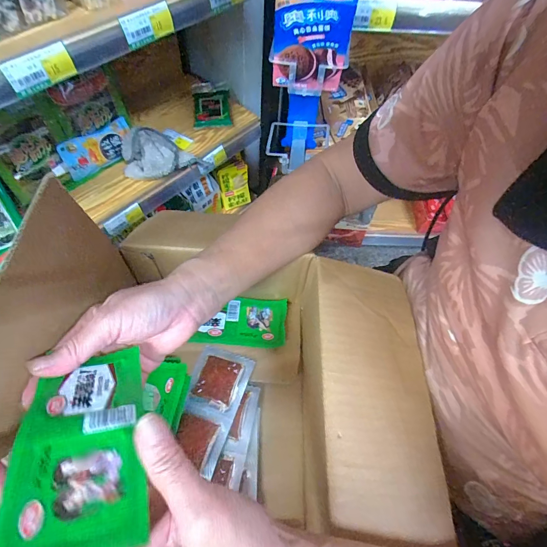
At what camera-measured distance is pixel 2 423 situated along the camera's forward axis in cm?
21.1

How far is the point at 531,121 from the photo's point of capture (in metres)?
0.20

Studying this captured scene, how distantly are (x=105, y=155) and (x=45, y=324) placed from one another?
0.52 m

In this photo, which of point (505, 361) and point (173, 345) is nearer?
point (505, 361)

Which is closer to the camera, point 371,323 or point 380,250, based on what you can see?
point 371,323

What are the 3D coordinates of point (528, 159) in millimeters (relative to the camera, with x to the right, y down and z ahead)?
(153, -69, 209)

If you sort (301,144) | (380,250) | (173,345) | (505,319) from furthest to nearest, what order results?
(380,250)
(301,144)
(173,345)
(505,319)

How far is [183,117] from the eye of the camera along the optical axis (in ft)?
2.66

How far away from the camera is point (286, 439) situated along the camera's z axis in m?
0.39

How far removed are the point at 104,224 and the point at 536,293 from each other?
0.64 m

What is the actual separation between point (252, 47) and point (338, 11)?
34.6 centimetres

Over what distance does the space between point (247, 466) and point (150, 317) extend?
0.20 metres

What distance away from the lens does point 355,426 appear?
0.951 ft

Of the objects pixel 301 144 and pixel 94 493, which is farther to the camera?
pixel 301 144

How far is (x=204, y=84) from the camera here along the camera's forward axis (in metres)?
0.81

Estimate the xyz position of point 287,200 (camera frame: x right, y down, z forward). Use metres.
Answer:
(0.012, -0.072, 0.331)

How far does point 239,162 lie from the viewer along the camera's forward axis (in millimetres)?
859

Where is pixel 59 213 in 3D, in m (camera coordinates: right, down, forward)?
(-0.181, -0.051, 0.274)

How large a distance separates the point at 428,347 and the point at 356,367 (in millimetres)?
98

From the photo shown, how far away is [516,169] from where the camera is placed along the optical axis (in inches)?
8.49

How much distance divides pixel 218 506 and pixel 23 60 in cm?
49.4

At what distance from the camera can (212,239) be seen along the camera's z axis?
0.38 metres

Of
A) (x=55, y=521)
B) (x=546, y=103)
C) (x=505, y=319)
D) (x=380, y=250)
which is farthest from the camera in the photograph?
(x=380, y=250)
